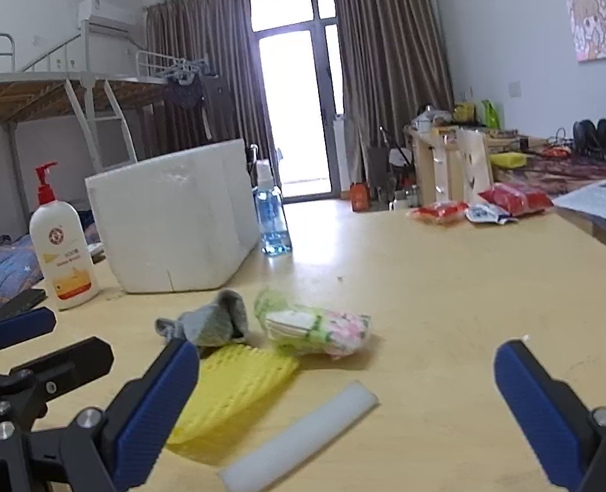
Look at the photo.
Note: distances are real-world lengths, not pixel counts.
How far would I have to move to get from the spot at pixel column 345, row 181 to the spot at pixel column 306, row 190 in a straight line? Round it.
46cm

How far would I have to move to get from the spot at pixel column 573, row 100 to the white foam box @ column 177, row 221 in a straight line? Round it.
155cm

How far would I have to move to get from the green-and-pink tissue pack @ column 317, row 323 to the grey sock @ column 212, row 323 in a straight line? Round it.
8cm

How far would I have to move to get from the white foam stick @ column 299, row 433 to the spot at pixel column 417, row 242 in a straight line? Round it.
32cm

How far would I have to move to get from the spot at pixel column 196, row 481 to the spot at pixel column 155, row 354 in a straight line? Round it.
16cm

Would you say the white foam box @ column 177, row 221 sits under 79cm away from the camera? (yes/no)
Yes

